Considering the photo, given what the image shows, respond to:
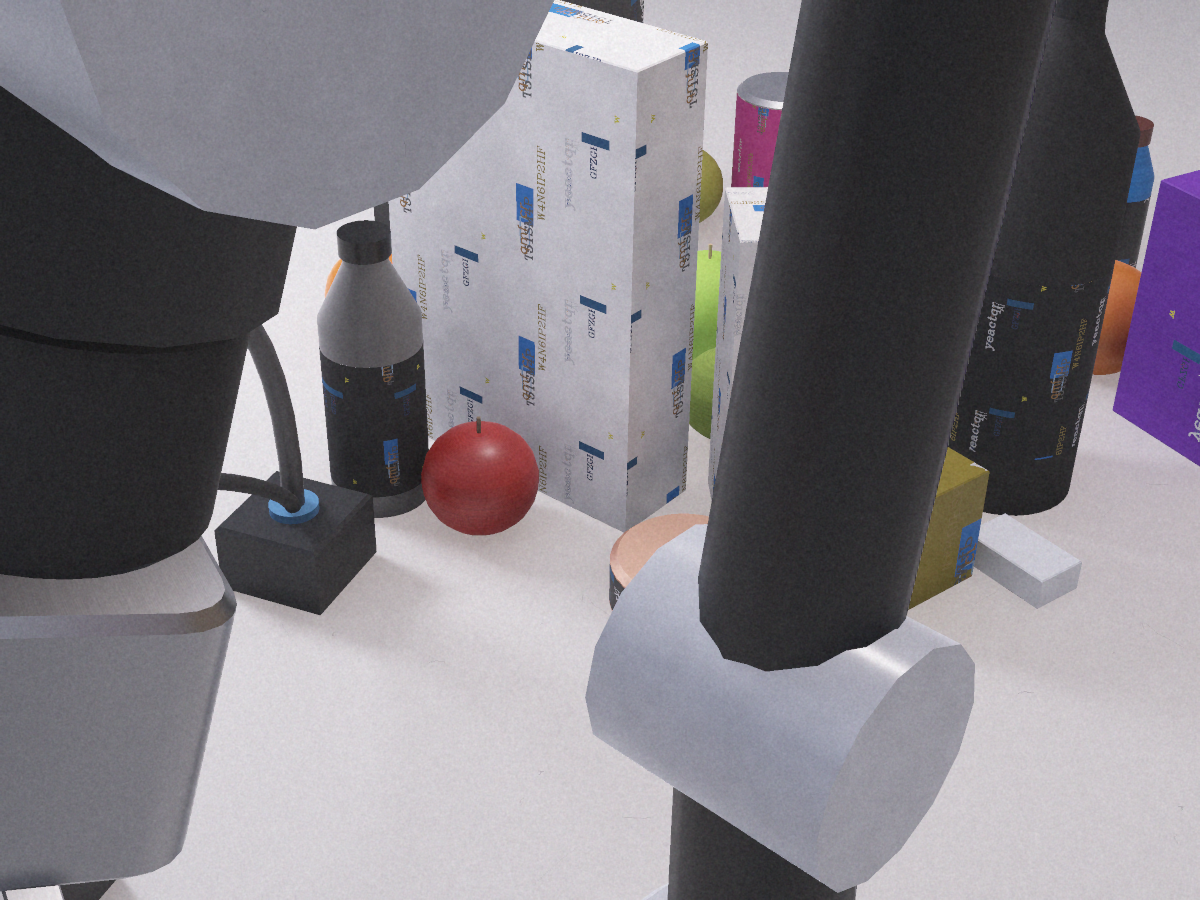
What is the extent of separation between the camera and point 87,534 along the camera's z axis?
27.5 centimetres

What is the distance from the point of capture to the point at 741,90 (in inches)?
51.12

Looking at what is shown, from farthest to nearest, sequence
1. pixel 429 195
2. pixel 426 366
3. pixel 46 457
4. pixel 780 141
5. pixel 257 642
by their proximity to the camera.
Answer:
pixel 426 366 > pixel 429 195 > pixel 257 642 > pixel 780 141 > pixel 46 457

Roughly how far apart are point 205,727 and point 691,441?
79.0 centimetres

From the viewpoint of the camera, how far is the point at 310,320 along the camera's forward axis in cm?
120.3

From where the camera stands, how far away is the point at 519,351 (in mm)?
980

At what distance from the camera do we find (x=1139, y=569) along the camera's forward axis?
96.6 cm

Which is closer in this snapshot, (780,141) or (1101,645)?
(780,141)

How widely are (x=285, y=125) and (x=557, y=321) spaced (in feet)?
2.33

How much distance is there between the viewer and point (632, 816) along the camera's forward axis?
0.80m

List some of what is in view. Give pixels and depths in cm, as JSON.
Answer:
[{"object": "block", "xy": [1025, 561], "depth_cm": 93.7}, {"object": "bottle", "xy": [1050, 272], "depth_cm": 92.1}]

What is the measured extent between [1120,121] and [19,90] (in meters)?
0.76

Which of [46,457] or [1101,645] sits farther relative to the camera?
[1101,645]

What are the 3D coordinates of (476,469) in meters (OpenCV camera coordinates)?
(-0.070, 0.011, 0.946)

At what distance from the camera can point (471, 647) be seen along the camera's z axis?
0.90 meters

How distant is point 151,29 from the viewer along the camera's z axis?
215mm

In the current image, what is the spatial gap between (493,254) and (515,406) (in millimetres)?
97

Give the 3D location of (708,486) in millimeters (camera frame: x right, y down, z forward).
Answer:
(67, 23, 1031)
